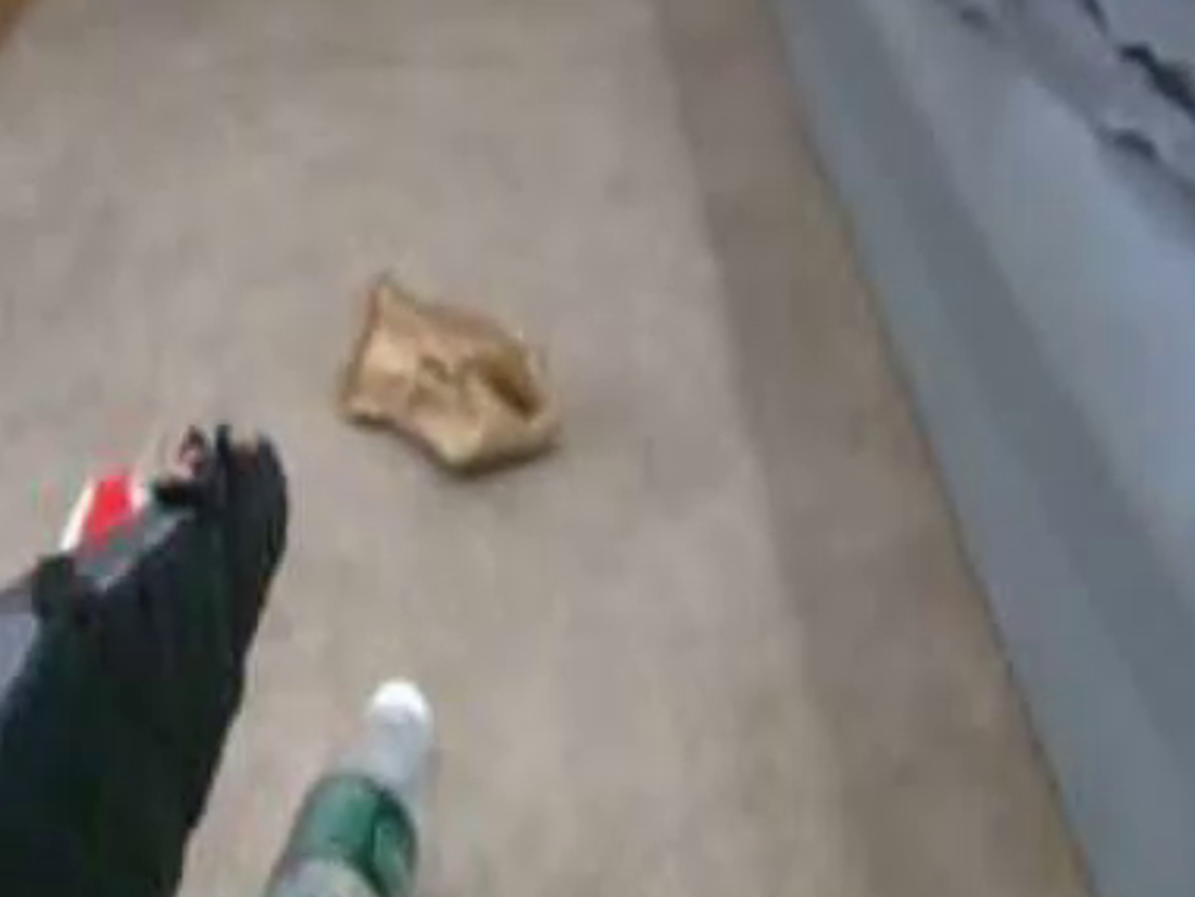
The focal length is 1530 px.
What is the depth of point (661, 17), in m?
1.732
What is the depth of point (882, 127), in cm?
109.7
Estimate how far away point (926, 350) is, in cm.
103.7
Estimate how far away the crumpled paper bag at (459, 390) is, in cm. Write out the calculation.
Real size ~ 16.0 cm
Edge pixels: (354, 338), (554, 438)
Size in the image = sqrt((554 - 354)**2 + (438 - 338)**2) = 224 px
Depth = focal length * real size / size in the image = 1530 * 16.0 / 224 = 109.3 cm
